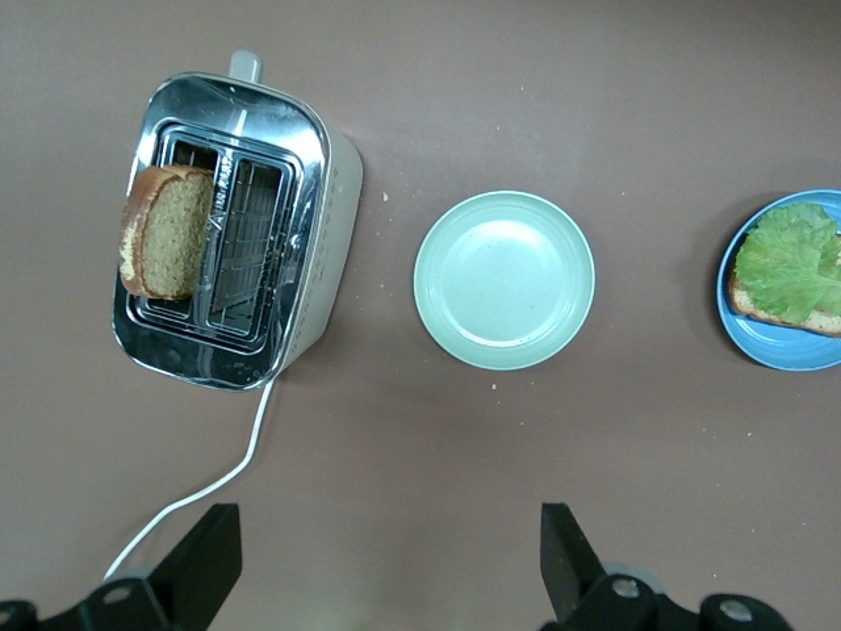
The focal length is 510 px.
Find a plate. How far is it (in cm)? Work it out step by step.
Pixel: (503, 266)
Endpoints: (440, 344), (568, 216)
Apparent size = sqrt((568 - 440)**2 + (344 - 216)**2) = 181 px
Actual size ~ 19.9 cm
Distance from the camera = focal length * actual size / apparent size = 510 * 19.9 / 181 = 56.1 cm
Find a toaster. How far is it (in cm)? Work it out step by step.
Pixel: (287, 174)
Endpoints: (201, 384), (266, 87)
Apparent size = sqrt((266 - 201)**2 + (384 - 87)**2) = 304 px
Actual size ~ 24.4 cm
Distance from the camera = focal length * actual size / apparent size = 510 * 24.4 / 304 = 40.9 cm
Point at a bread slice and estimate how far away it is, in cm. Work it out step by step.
Pixel: (171, 197)
Endpoints: (151, 298), (175, 166)
Apparent size = sqrt((175 - 151)**2 + (298 - 166)**2) = 134 px
Actual size ~ 10.2 cm
Distance from the camera = focal length * actual size / apparent size = 510 * 10.2 / 134 = 38.8 cm
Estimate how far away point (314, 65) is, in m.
0.55
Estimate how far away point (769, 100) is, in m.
0.54
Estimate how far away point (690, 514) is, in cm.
62.9
